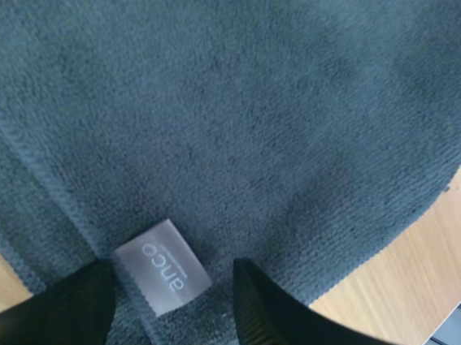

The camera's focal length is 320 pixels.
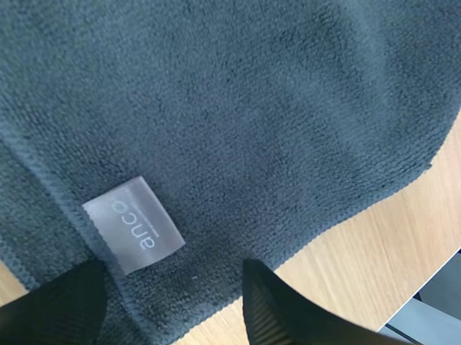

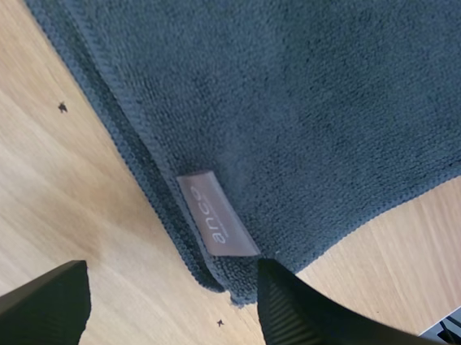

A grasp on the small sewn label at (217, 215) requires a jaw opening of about 0.7 inches.
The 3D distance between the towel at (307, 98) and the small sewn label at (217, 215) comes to 2.4 inches.
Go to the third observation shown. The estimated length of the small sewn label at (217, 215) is 1.6 inches.
